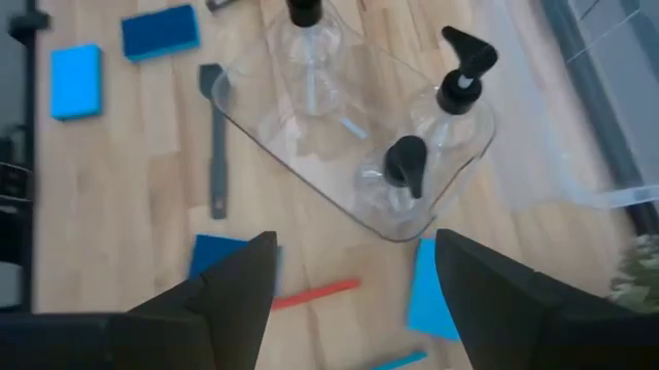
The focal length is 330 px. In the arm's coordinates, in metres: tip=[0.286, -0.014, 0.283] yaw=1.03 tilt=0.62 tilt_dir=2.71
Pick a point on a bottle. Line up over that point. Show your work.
Bottle: at (310, 34)
Going straight down, the gripper lands at: (355, 266)
Offset right in the image ≈ -0.037 m
Offset up in the image ≈ 0.199 m
Image right, in the arm's axes = (cos(yaw), sin(yaw)) = (cos(1.03), sin(1.03)) = (0.515, 0.857)
Image up, in the arm's axes = (-sin(yaw), cos(yaw)) = (-0.857, 0.515)
Move = offset right · image right + offset up · image up = -0.037 · (0.515, 0.857) + 0.199 · (-0.857, 0.515) = (-0.190, 0.071) m
Goal = tip + move = (0.286, -0.014) + (-0.190, 0.071) = (0.096, 0.057) m
Length of the move = √((-0.190)² + 0.071²) = 0.203 m
Lined up before the move (within 0.02 m)? 0.203 ≥ 0.02, so no
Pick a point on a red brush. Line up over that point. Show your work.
Red brush: at (284, 302)
Going straight down, the gripper lands at: (355, 266)
Offset right in the image ≈ -0.082 m
Offset up in the image ≈ -0.040 m
Image right, in the arm's axes = (cos(yaw), sin(yaw)) = (cos(1.03), sin(1.03)) = (0.515, 0.857)
Image up, in the arm's axes = (-sin(yaw), cos(yaw)) = (-0.857, 0.515)
Move = offset right · image right + offset up · image up = -0.082 · (0.515, 0.857) + (-0.040) · (-0.857, 0.515) = (-0.008, -0.091) m
Goal = tip + move = (0.286, -0.014) + (-0.008, -0.091) = (0.278, -0.105) m
Length of the move = √((-0.008)² + (-0.091)²) = 0.091 m
Lined up before the move (within 0.02 m)? 0.091 ≥ 0.02, so no
